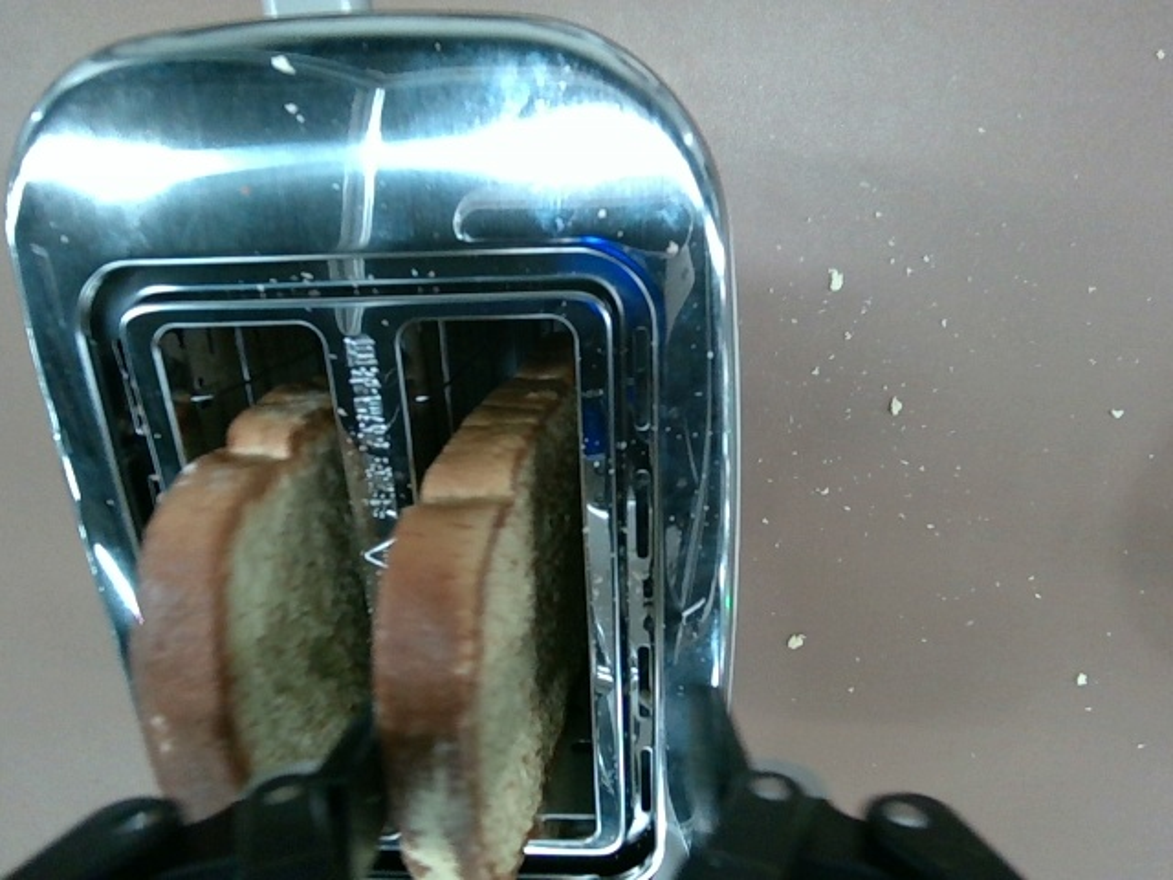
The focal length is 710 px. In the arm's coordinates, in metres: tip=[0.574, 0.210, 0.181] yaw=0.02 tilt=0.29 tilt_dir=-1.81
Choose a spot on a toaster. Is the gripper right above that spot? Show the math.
Toaster: at (363, 206)
Where the gripper would land: (547, 716)
Gap right in the image ~ -0.031 m
Gap up in the image ~ 0.113 m
Image right, in the arm's axes = (cos(yaw), sin(yaw)) = (cos(0.02), sin(0.02)) = (1.000, 0.020)
Image up, in the arm's axes = (-sin(yaw), cos(yaw)) = (-0.020, 1.000)
Move = gap right * image right + gap up * image up = -0.031 * (1.000, 0.020) + 0.113 * (-0.020, 1.000) = (-0.033, 0.112) m
Goal = tip + move = (0.574, 0.210) + (-0.033, 0.112) = (0.541, 0.322) m
Distance to move = sqrt((-0.033)**2 + 0.112**2) = 0.117 m
Lined up (within 0.02 m)? 0.117 >= 0.02, so no
